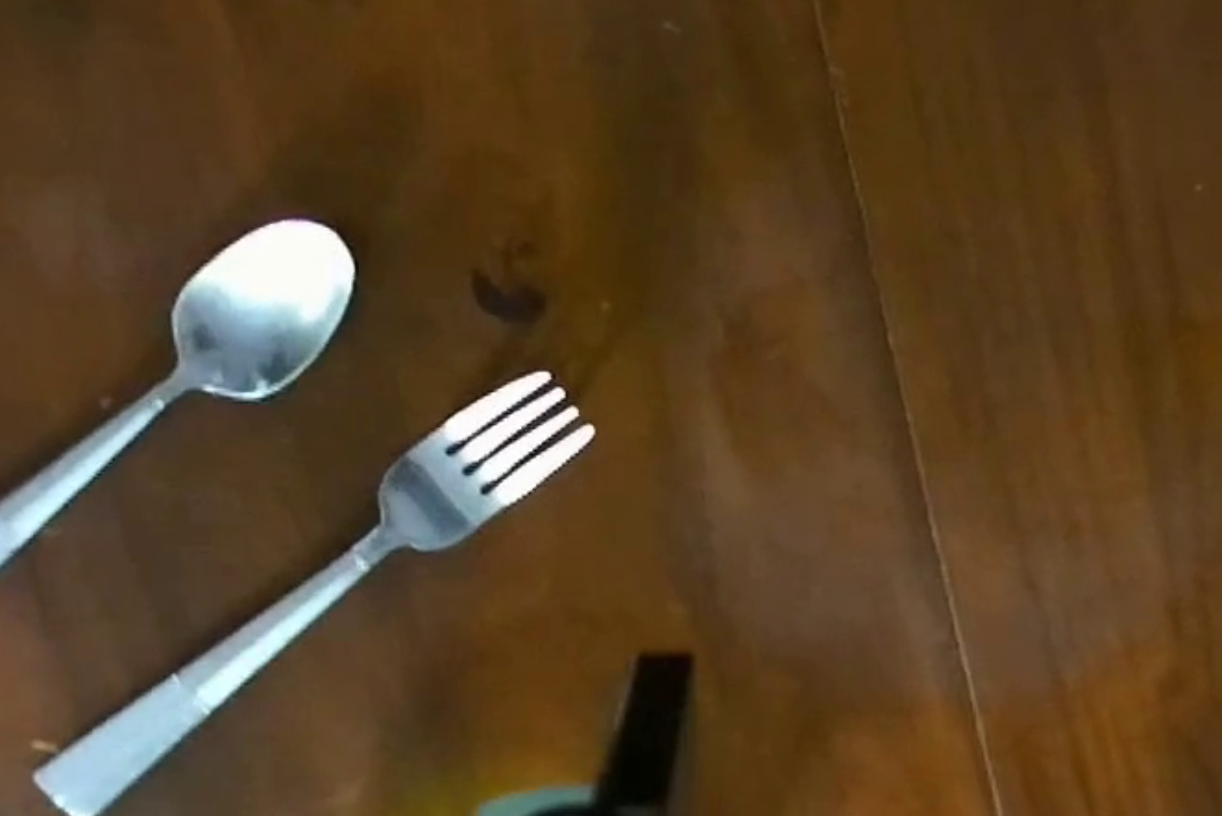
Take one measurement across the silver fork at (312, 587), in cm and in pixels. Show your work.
Actual span ≈ 18.1 cm
Edge pixels: (43, 788), (566, 398)
Apparent span = √((566 - 43)² + (788 - 398)²) = 652 px
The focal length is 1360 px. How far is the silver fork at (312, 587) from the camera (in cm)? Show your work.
Distance = focal length · actual span / apparent span = 1360 · 18.1 / 652 = 37.8 cm
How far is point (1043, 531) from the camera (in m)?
0.405
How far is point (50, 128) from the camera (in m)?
0.336
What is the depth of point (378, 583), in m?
0.377
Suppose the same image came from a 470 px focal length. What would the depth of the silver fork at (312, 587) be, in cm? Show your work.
Distance = focal length · actual span / apparent span = 470 · 18.1 / 652 = 13.0 cm
